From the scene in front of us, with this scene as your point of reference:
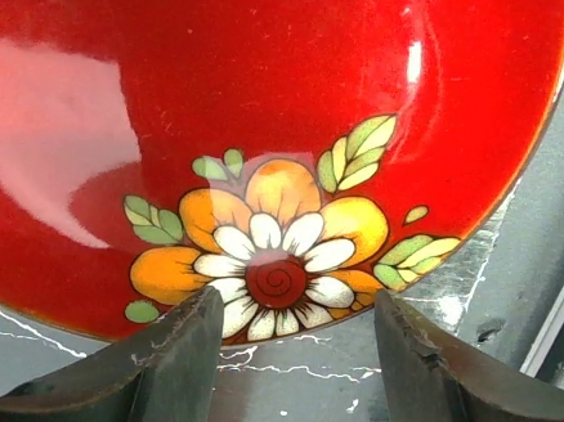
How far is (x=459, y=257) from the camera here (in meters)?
0.155

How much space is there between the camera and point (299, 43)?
0.122 meters

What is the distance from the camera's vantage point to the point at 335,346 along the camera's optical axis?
0.172 metres

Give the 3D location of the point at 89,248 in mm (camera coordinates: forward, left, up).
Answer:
(142, 54, -11)

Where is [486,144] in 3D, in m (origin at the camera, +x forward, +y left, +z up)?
(0.123, -0.051, 0.016)

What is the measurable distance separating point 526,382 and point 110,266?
4.39 inches

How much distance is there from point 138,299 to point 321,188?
0.062 metres

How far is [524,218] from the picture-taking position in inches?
6.29

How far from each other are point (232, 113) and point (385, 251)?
0.190ft

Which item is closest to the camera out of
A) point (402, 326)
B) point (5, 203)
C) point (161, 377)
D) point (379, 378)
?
point (161, 377)

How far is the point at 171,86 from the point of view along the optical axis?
0.423 feet

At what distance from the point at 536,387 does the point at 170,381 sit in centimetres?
6.4

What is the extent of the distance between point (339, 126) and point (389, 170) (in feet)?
0.060

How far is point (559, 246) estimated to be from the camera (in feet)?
0.541

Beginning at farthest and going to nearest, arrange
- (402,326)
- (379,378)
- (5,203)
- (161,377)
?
(379,378) > (5,203) > (402,326) > (161,377)

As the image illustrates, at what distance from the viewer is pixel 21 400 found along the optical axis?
0.065m

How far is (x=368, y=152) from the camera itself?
5.24 inches

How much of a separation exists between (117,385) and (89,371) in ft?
0.040

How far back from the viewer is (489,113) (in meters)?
0.119

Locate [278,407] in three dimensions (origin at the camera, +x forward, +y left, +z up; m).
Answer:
(0.185, 0.001, -0.074)

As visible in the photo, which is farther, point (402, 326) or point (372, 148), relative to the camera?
point (372, 148)

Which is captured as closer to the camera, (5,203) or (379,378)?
(5,203)

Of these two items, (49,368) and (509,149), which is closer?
(509,149)
